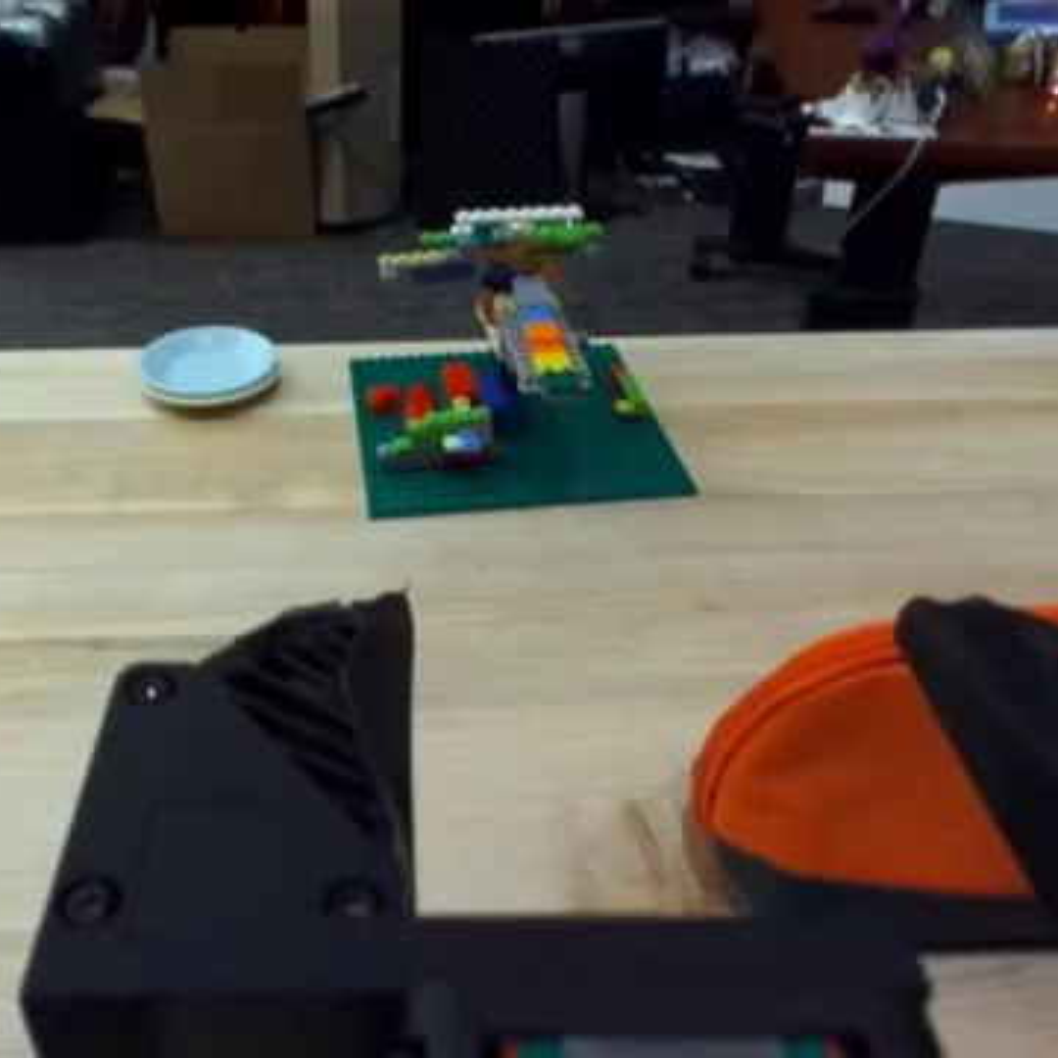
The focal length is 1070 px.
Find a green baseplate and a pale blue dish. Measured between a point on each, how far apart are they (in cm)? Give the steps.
Green baseplate: pixel (583, 456), depth ≈ 54.5 cm
Pale blue dish: pixel (204, 362), depth ≈ 62.0 cm
Offset across the image ≈ 21.6 cm
Depth offset = 62.0 − 54.5 = 7.5 cm
Straight-line distance = √(offset across the image² + depth offset²) = √(21.6² + 7.5²) = 22.9 cm
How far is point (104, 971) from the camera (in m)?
0.098
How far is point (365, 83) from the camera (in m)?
3.012
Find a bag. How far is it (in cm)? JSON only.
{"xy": [839, 812], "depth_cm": 31.4}
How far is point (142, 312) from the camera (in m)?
2.796
